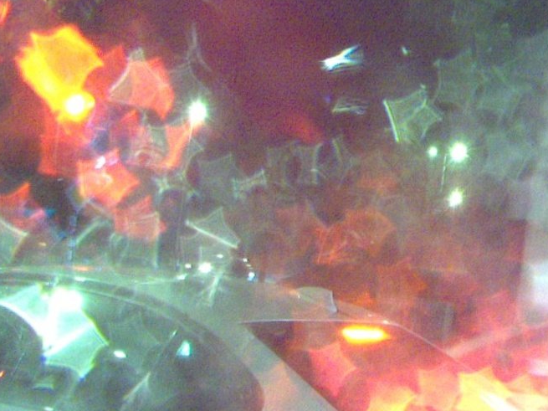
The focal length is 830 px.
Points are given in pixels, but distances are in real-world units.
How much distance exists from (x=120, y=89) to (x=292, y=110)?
120 ft

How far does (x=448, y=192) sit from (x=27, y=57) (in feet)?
135

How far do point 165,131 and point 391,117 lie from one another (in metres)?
28.9

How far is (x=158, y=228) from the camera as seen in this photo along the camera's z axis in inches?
2638

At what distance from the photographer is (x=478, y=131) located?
37.6m

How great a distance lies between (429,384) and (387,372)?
0.39 meters

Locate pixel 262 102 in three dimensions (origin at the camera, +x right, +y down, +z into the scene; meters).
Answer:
(-0.33, -3.36, 28.78)

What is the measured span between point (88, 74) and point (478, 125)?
36139 millimetres

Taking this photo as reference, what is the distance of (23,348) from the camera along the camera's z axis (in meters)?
4.01

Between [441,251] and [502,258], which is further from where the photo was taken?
[441,251]

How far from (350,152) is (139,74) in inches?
1368

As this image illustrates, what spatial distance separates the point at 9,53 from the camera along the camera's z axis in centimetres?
7240

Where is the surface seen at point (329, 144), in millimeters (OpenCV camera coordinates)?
(2018, -2052, 29537)

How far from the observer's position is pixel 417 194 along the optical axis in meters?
36.2

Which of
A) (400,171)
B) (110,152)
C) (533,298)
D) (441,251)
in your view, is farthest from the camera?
(400,171)

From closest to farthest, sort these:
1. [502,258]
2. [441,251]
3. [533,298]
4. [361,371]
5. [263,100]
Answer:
1. [361,371]
2. [533,298]
3. [502,258]
4. [441,251]
5. [263,100]

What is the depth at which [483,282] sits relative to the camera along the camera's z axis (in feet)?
47.8

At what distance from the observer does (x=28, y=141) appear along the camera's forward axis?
194ft

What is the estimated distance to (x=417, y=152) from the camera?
37745 millimetres

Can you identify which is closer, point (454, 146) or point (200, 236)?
point (454, 146)

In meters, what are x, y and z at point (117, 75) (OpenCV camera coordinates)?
(-11.67, -9.32, 64.86)

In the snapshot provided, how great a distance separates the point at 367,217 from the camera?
233 feet

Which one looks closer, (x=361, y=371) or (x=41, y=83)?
(x=361, y=371)
